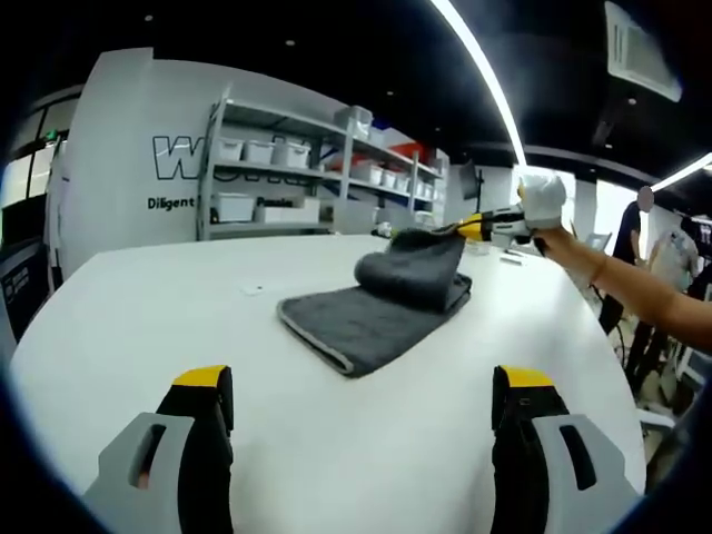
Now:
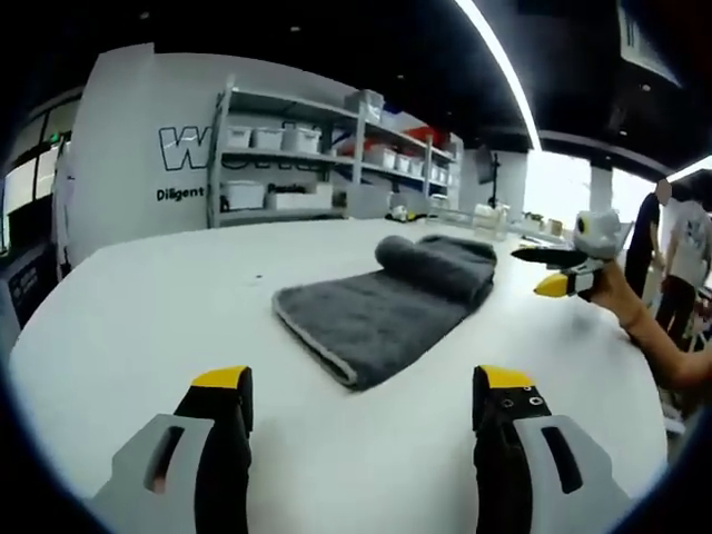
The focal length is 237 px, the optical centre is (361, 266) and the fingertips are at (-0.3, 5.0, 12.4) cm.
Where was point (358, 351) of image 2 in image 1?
[354, 347]
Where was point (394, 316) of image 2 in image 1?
[383, 321]
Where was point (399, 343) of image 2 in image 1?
[388, 341]
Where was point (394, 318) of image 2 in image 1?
[383, 323]
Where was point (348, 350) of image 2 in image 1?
[346, 347]
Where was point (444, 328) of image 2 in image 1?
[426, 330]
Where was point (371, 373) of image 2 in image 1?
[365, 364]
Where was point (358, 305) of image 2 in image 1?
[352, 312]
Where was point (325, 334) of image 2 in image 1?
[325, 335]
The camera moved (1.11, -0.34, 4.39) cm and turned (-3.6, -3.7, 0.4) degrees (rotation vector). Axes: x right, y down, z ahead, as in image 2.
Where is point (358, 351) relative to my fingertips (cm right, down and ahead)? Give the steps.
In image 1: (354, 347)
Lens distortion: small
Corrected for the turn = (354, 347) rotated by (3.6, 3.7, -0.4) degrees = (370, 331)
Parallax in y = 331 − 351 = -20 px
Pixels from centre = 331 − 266 = 65 px
Depth = (focal length × move down − pixels from centre × move ahead) / parallax = (237 × (-0.34) − 65 × 4.39) / (-20) = (-80.58 − 285.35) / (-20) = -365.93 / (-20) = 18.3 cm
Right of the camera ≈ -0.2 cm
Down from the camera ≈ 6.8 cm
From the fingertips = (right, down, depth) − fingertips = (-0.2, 6.8, 18.3) − (-0.3, 5.0, 12.4) = (0.1, 1.8, 5.9) cm
Is that point where the fingertips would close? no
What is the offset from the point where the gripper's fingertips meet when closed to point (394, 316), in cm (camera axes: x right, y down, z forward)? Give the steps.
In image 1: (383, 321)
Lens distortion: small
Corrected for the turn = (383, 321) rotated by (3.6, 3.7, -0.4) degrees = (399, 306)
Parallax in y = 306 − 316 = -10 px
Pixels from centre = 306 − 266 = 40 px
Depth = (focal length × move down − pixels from centre × move ahead) / parallax = (237 × (-0.34) − 40 × 4.39) / (-10) = (-80.58 − 175.6) / (-10) = -256.18 / (-10) = 25.6 cm
Right of the camera = (x − centre x) × depth / focal length = (394 − 361) × 25.6 / 237 = 3.6 cm
Down from the camera = (y − centre y) × depth / focal length = (316 − 266) × 25.6 / 237 = 5.4 cm
From the fingertips = (right, down, depth) − fingertips = (3.6, 5.4, 25.6) − (-0.3, 5.0, 12.4) = (3.9, 0.4, 13.2) cm
Is that point where the fingertips would close? no
